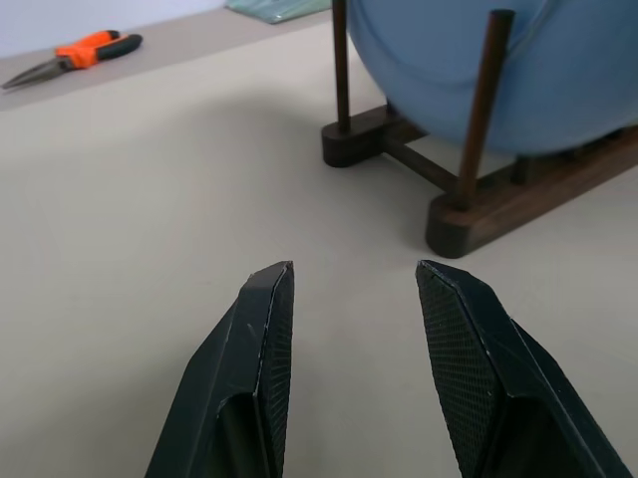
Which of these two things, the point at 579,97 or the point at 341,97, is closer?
the point at 579,97

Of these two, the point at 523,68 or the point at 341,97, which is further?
the point at 341,97

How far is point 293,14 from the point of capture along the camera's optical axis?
505 mm

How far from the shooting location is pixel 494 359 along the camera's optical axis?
6.4 centimetres

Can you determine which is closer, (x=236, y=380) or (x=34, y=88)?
(x=236, y=380)

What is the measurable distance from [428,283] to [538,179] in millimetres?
127

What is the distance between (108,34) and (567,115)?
519 mm

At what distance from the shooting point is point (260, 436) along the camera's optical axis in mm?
63

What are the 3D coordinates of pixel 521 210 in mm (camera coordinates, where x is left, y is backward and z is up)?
(-93, -181, 15)

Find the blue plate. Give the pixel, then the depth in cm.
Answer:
(558, 70), 12.3 cm

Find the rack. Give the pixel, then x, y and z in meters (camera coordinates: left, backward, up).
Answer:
(478, 209), at (-0.070, -0.174, 0.014)

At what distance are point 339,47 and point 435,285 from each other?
0.527ft

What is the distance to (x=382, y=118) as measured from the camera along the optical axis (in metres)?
0.245

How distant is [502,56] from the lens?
12.8 centimetres

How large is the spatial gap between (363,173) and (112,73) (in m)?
0.322

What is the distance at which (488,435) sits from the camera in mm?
65

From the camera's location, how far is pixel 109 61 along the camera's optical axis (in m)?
0.438

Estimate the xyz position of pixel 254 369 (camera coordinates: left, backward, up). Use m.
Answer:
(0.010, -0.062, -0.020)

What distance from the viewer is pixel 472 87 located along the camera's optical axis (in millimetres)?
147
